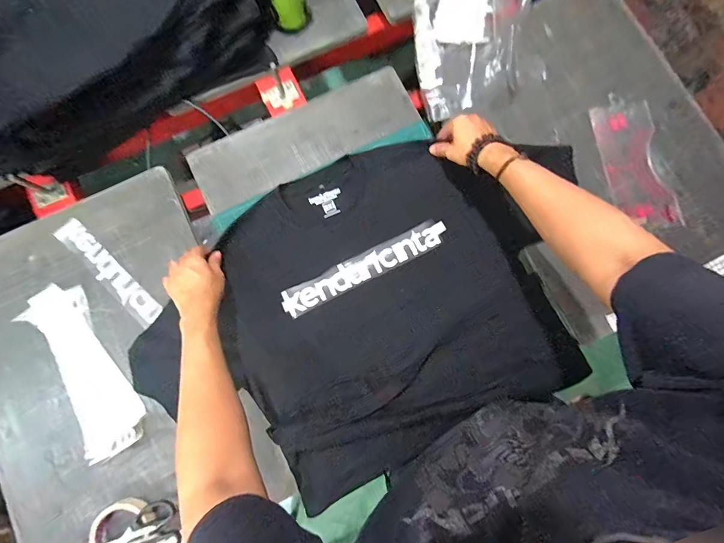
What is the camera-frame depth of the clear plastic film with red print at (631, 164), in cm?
69.9
